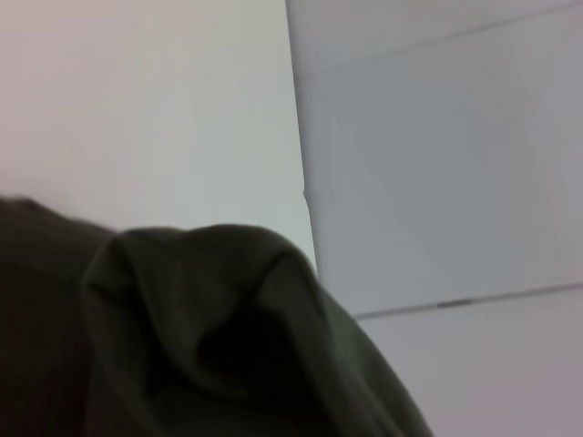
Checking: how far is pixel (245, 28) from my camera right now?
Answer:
0.680 meters
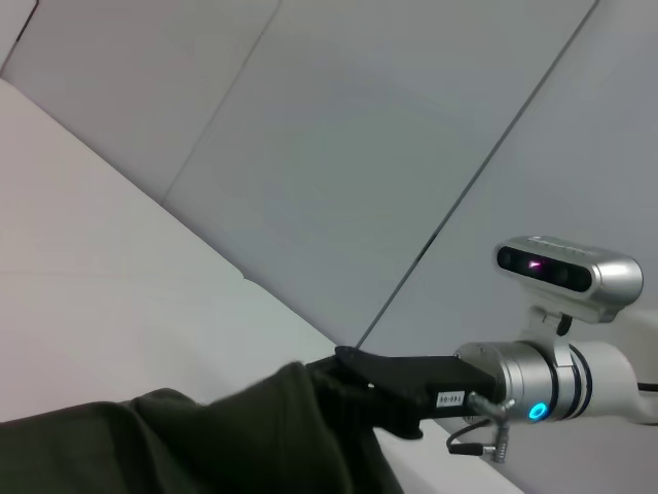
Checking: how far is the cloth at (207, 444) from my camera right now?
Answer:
0.366 meters
